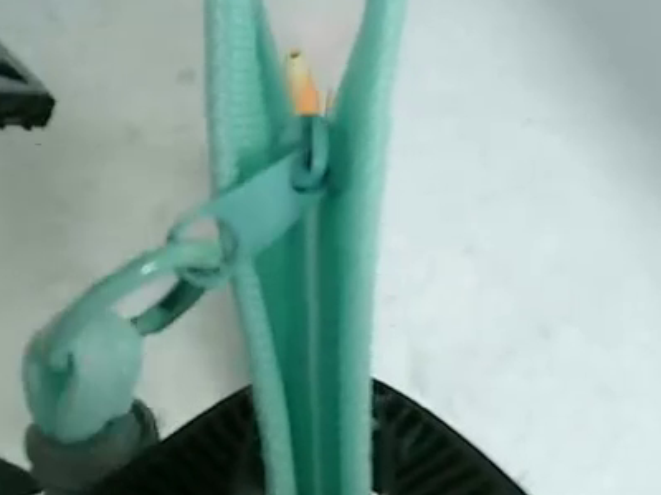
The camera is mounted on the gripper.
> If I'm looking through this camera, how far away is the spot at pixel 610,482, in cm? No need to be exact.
35 cm.
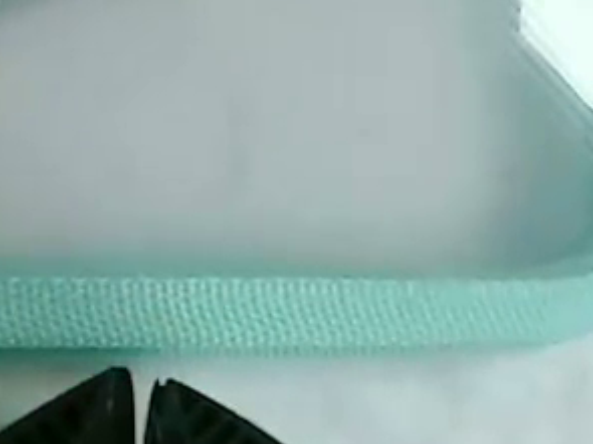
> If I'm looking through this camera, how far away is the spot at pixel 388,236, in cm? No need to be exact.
15 cm.
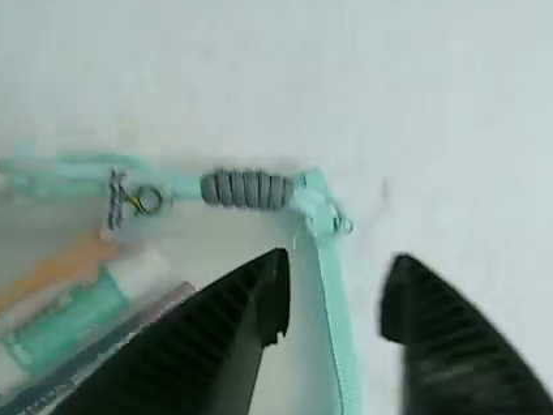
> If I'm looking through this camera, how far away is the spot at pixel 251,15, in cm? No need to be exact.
32 cm.
